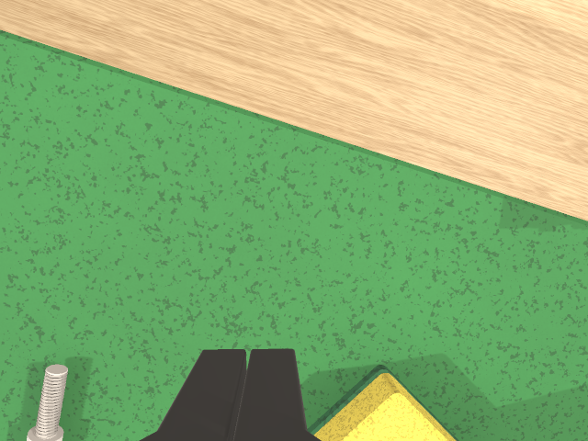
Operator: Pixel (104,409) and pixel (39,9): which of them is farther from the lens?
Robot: pixel (39,9)
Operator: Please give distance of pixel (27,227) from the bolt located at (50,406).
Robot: 6.7 centimeters
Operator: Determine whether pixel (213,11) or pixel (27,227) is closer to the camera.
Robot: pixel (27,227)
